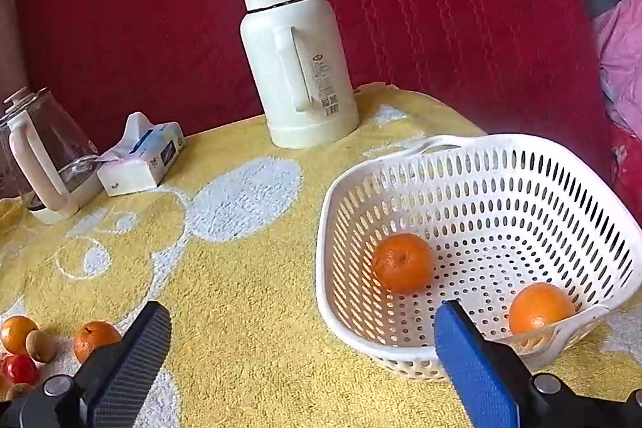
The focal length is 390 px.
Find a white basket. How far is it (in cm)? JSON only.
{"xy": [510, 213], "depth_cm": 25.0}
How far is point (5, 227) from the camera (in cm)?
52.3
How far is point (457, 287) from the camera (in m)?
0.233
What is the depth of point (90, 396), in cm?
7.0
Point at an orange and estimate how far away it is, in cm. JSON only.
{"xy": [402, 258], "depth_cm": 23.0}
